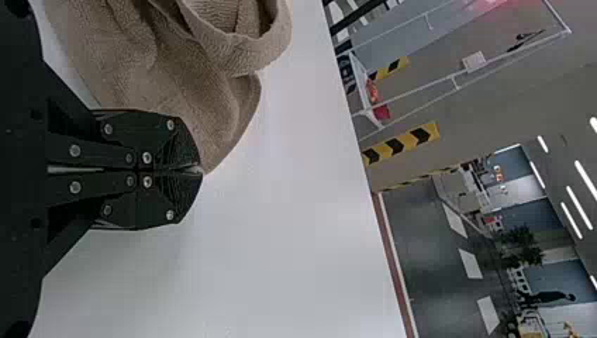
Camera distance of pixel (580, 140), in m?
about 6.044 meters

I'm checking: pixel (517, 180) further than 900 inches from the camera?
nope

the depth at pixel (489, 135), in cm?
about 221.5 centimeters

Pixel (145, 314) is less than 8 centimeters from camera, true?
nope

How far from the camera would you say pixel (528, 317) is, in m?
about 7.411 meters

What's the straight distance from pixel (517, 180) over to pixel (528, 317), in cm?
about 566.2 centimeters

